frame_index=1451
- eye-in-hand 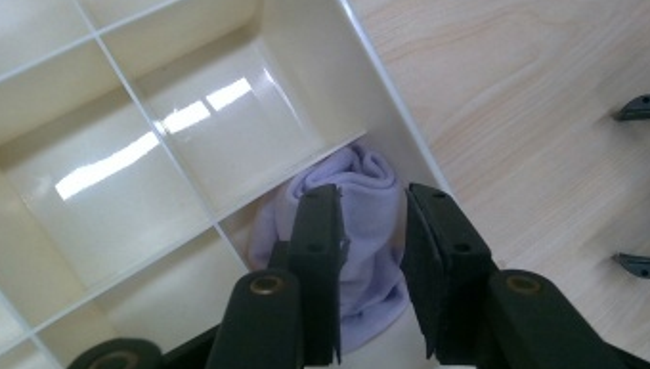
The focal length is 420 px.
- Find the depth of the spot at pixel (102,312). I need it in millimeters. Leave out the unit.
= 161
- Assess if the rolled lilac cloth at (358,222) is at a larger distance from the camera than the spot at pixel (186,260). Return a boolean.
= False
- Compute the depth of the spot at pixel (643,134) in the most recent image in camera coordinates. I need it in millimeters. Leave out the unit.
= 234
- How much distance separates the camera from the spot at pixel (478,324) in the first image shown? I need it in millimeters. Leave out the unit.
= 77
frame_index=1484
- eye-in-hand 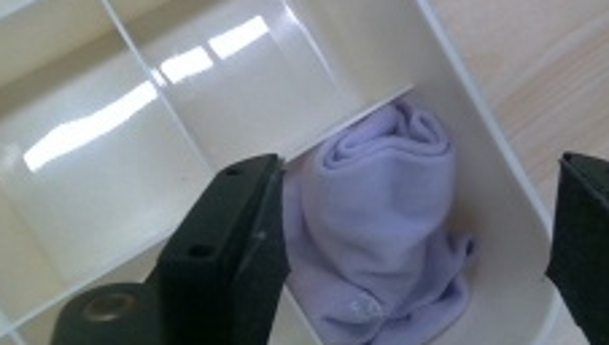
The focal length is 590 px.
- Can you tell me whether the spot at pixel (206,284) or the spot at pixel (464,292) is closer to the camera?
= spot at pixel (206,284)
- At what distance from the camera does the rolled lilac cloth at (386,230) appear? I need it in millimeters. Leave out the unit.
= 157
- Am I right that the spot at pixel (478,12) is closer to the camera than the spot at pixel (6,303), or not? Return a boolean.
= False
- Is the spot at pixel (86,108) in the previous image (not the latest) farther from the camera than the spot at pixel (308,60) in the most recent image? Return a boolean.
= False
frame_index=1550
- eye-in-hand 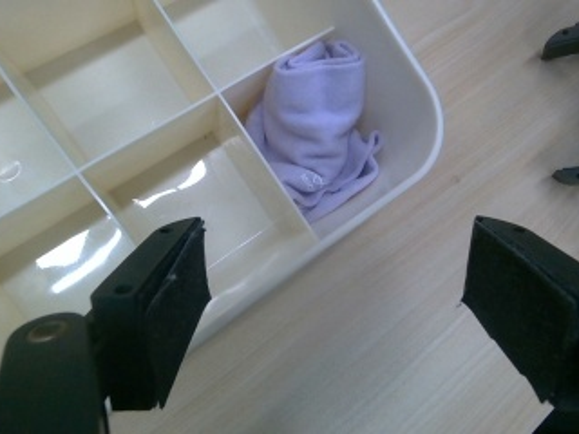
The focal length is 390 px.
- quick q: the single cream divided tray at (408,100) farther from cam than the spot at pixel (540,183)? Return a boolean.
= False
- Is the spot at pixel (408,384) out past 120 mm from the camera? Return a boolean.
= True
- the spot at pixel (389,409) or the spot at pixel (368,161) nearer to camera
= spot at pixel (368,161)
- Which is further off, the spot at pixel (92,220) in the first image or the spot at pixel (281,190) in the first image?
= spot at pixel (92,220) in the first image
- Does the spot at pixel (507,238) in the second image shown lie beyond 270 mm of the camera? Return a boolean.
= False
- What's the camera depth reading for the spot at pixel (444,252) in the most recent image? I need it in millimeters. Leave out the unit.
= 224
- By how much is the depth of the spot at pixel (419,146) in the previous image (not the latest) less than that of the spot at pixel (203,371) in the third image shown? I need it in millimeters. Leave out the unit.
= 38
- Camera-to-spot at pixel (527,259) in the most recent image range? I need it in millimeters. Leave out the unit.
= 74
